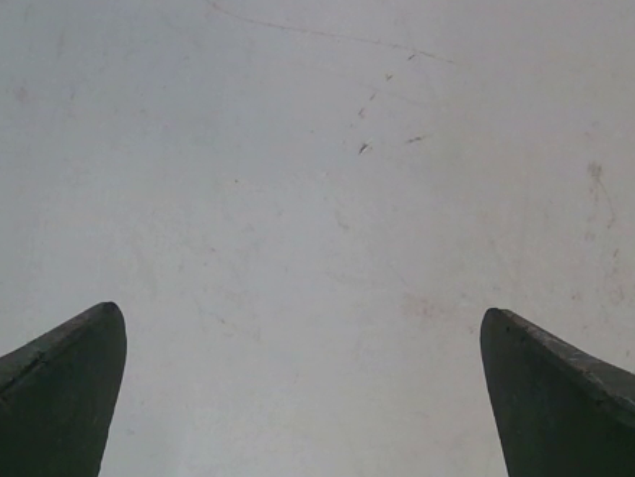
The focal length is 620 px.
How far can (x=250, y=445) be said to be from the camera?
0.315 m

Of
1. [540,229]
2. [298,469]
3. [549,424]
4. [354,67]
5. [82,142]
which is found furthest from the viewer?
[540,229]

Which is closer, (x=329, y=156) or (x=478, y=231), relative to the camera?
(x=329, y=156)

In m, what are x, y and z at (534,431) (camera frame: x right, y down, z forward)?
(0.040, 0.036, 0.114)

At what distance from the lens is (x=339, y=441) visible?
0.329 meters

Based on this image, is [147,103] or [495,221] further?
[495,221]

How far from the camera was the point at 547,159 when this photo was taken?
37.7 cm

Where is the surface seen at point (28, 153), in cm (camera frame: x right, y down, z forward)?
(-13.8, -4.0, 29.2)

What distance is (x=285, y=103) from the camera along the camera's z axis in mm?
331

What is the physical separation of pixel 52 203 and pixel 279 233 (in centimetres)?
11.2

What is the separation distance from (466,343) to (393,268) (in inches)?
2.45

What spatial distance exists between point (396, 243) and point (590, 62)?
6.91 inches

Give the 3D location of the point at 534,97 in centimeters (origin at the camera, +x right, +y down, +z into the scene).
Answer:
(13.1, -8.5, 37.6)

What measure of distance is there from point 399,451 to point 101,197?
206mm

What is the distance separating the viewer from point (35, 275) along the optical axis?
0.290 metres

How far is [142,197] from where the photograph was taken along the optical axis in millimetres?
307

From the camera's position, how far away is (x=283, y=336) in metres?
0.324

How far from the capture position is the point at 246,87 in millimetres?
325

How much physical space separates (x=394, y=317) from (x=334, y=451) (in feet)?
0.259

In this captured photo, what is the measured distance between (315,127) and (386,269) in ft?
0.282

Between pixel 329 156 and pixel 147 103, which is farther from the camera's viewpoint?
pixel 329 156

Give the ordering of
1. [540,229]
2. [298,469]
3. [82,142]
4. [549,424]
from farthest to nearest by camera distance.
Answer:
[540,229] > [298,469] > [82,142] > [549,424]

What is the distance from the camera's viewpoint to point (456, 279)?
13.96 inches
